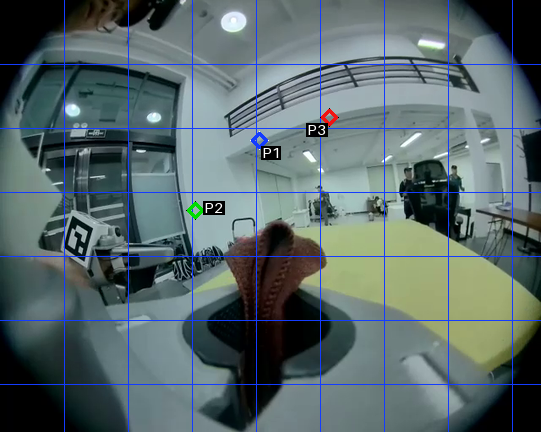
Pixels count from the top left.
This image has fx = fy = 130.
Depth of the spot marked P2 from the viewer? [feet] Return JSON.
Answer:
{"value_ft": 7.4}
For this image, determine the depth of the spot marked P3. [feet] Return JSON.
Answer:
{"value_ft": 5.8}
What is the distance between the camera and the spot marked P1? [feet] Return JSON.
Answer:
{"value_ft": 7.8}
